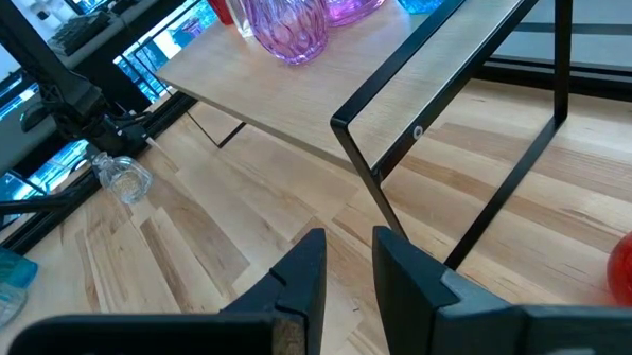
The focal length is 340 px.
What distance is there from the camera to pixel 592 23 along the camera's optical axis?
36.0cm

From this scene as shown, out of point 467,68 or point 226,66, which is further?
point 226,66

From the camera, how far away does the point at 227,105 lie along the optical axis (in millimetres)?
294

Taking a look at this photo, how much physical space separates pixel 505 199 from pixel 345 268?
148mm

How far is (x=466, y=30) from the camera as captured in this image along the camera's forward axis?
206 millimetres

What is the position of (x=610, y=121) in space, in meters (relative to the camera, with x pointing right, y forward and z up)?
(0.247, 0.287, 0.047)

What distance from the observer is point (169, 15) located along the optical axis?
1012 millimetres

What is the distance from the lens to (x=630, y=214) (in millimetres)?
237

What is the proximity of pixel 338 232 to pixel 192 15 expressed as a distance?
3.261 ft

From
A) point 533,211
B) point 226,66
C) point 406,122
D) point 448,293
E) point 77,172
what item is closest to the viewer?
point 448,293

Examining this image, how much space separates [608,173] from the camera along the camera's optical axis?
0.261 metres

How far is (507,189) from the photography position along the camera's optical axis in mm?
289

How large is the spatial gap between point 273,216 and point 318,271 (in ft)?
1.078

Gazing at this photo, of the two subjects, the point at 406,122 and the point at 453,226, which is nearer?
the point at 406,122

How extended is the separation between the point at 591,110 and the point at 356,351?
288 mm

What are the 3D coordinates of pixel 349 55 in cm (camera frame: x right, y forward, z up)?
(2.4, 25.1, 8.9)

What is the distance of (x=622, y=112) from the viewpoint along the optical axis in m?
0.286

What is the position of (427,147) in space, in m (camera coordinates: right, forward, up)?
(0.116, 0.358, 0.031)

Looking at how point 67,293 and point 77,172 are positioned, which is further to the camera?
point 77,172

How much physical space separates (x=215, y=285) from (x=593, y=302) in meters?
0.325

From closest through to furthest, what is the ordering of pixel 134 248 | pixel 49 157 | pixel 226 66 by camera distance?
pixel 226 66
pixel 134 248
pixel 49 157

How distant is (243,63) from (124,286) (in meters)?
0.323

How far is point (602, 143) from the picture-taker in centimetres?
27.8
